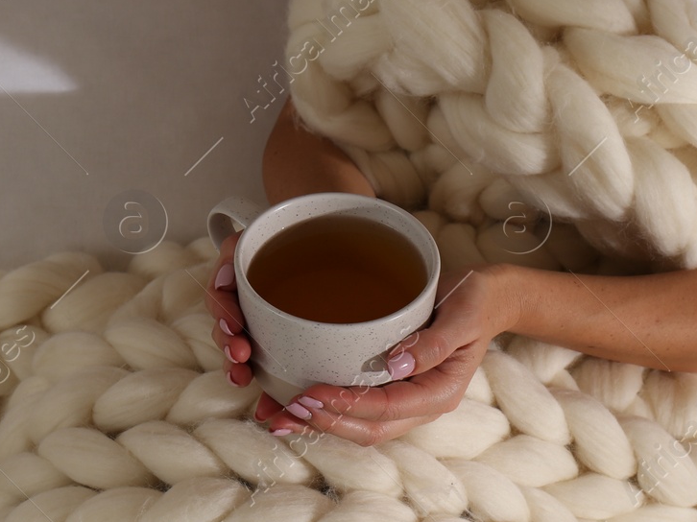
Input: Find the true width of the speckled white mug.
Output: 10.9 centimeters
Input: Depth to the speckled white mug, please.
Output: 80.0 centimeters
